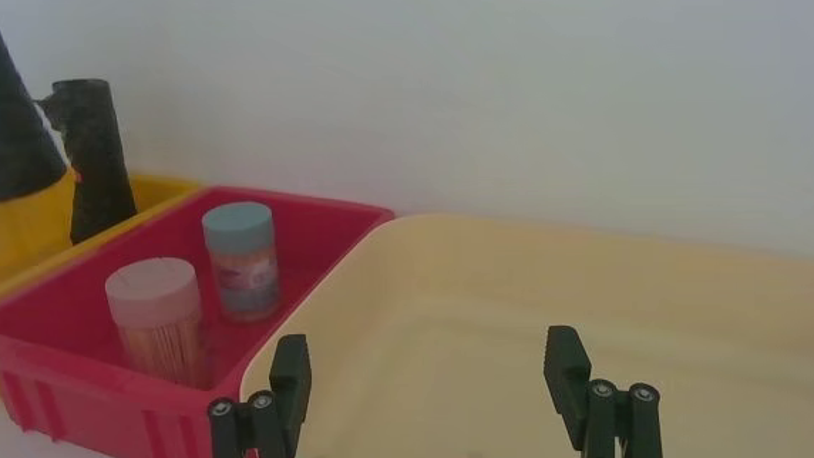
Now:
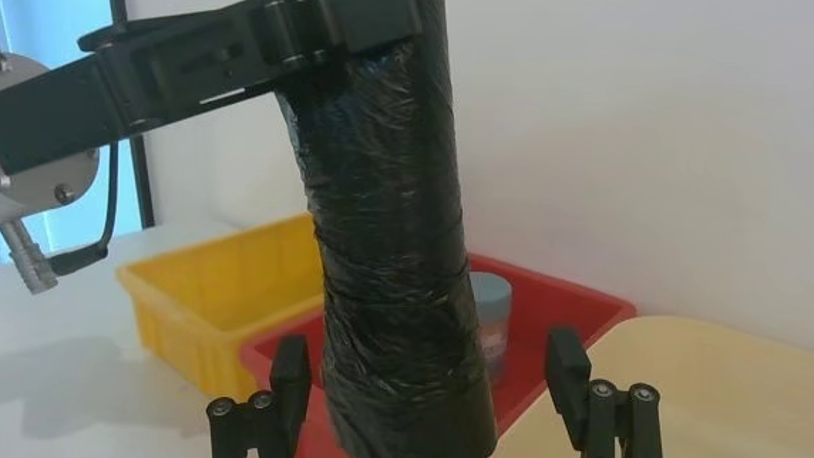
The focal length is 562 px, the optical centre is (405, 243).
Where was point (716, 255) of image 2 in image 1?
[449, 149]
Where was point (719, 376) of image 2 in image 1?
[466, 257]
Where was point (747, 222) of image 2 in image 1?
[468, 115]
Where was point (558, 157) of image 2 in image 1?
[296, 75]
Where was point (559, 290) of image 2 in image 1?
[321, 208]
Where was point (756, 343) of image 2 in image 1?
[489, 222]
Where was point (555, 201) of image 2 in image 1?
[302, 120]
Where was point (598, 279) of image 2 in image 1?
[355, 191]
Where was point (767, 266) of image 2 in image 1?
[490, 153]
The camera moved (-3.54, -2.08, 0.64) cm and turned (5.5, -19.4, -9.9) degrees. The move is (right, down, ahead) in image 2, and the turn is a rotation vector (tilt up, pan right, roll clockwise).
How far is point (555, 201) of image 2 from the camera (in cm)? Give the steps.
Match in image 1: (302, 120)
Lens distortion: small
Corrected for the turn = (302, 120) rotated by (-5.5, 19.4, 9.9) degrees = (511, 176)
Parallax in x = 511 - 555 = -44 px
Pixels from centre = 511 - 405 = 106 px
Depth = (focal length * move right - pixels from centre * move ahead) / parallax = (562 * (-3.54) - 106 * 0.64) / (-44) = (-1989.48 - 67.84) / (-44) = -2057.32 / (-44) = 46.8 cm
